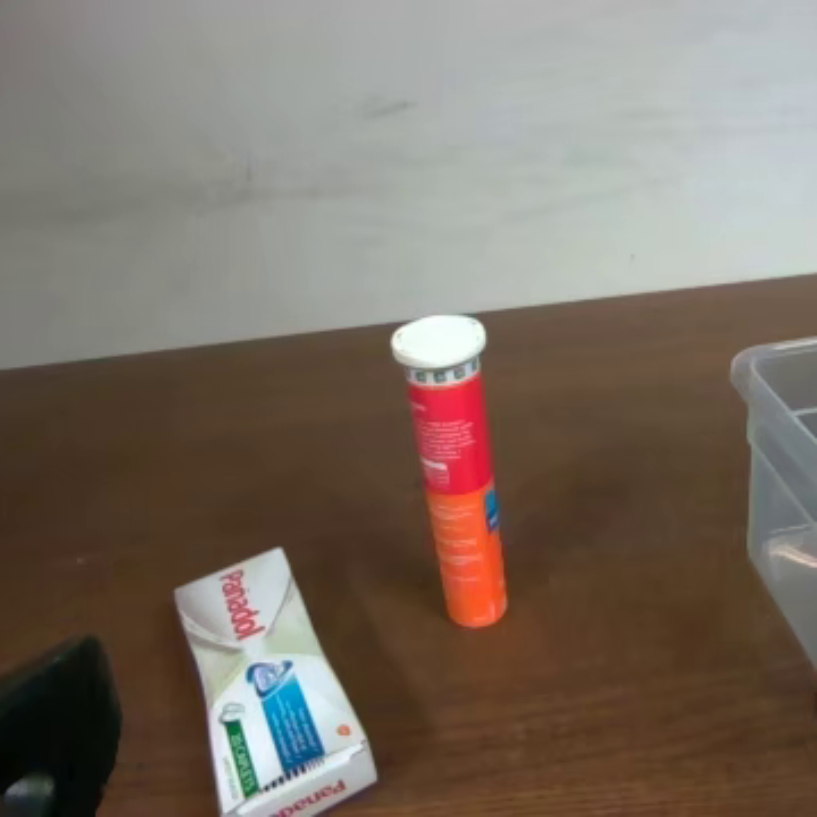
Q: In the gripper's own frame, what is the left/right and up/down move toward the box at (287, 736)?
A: To point right at the box at (287, 736), I need to shift 6.5 cm to the left and 13.7 cm down.
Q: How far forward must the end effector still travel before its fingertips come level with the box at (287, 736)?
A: Along the tool axis, the box at (287, 736) sits beyond the tool tip by 10.4 cm.
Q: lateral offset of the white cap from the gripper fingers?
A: The left/right gap between the gripper fingers and the white cap measures 1.4 cm to the left.
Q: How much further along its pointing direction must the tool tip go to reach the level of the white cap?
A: Only counting the approach direction, the white cap is forward of the fingertip plane by 18.0 cm.
